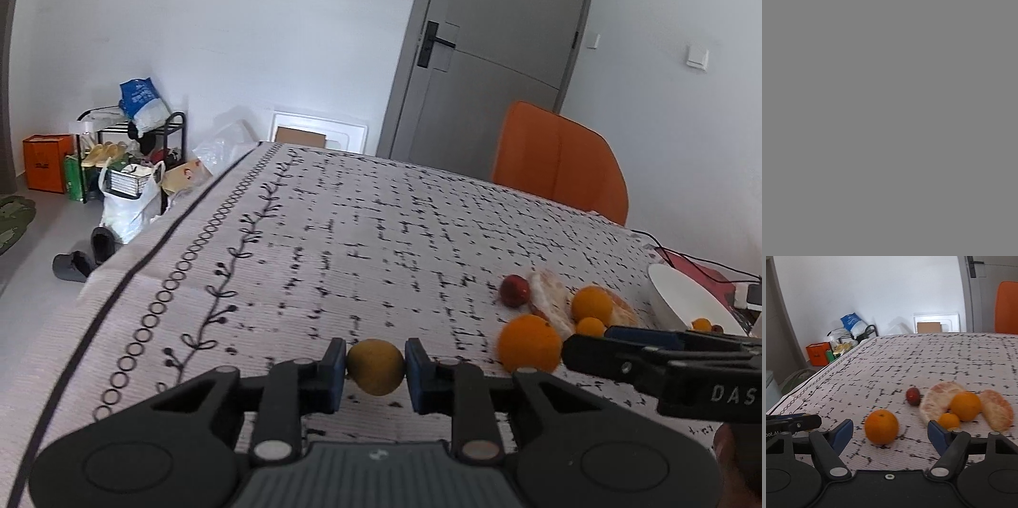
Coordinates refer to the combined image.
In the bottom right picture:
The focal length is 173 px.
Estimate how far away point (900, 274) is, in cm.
149.8
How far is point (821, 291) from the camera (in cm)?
194.3
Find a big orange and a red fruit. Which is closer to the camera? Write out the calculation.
Big orange: at (881, 426), depth: about 18.4 cm
Red fruit: at (913, 395), depth: about 23.6 cm
Comparison: 18.4 < 23.6
Answer: big orange
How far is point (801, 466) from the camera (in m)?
0.055
